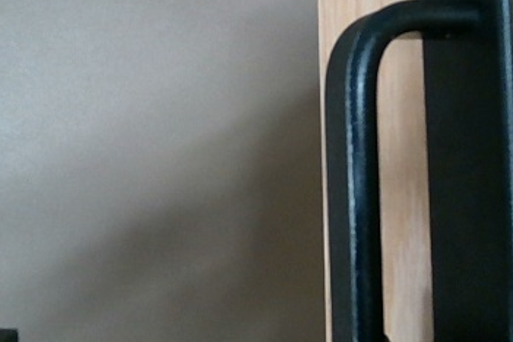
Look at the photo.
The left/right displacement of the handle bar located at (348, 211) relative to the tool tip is 37 millimetres right.
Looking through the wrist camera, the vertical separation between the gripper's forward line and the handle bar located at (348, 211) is 44 millimetres up.
